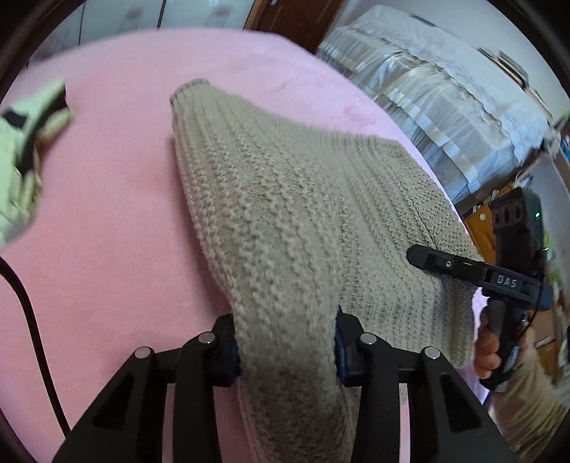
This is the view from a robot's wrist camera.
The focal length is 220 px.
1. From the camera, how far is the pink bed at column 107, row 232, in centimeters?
12.9 centimeters.
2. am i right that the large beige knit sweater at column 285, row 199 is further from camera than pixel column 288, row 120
No.
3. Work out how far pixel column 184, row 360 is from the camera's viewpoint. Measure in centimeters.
6.2 centimeters.
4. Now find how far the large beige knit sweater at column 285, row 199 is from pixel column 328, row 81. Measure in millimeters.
629 millimeters.
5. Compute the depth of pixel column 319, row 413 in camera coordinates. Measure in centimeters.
6.5 centimeters.
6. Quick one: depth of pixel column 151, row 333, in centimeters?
11.2 centimeters.
